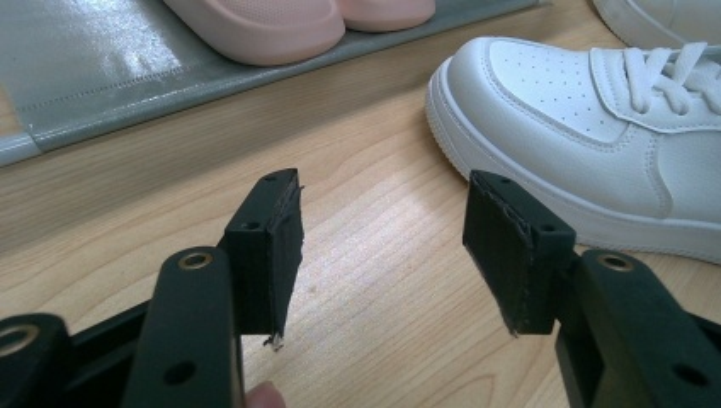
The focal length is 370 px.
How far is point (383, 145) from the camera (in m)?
0.219
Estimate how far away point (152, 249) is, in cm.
15.7
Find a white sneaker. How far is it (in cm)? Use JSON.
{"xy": [592, 123], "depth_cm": 17.8}
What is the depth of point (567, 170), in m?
0.182
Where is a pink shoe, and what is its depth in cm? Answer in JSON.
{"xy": [264, 31], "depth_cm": 20.3}
